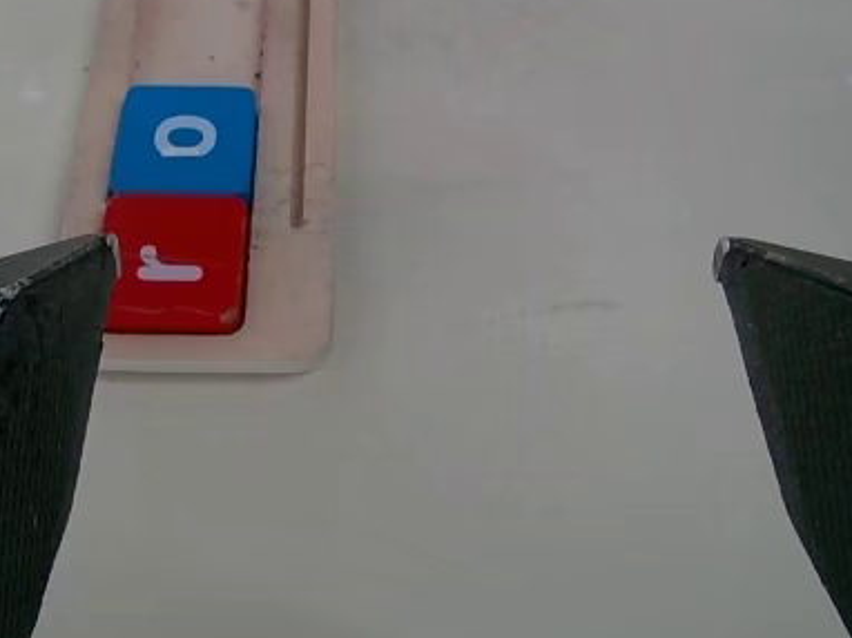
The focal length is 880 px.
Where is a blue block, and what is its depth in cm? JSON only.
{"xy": [184, 137], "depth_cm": 18.2}
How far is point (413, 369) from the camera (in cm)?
15.9
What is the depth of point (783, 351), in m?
0.086
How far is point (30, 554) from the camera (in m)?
0.073
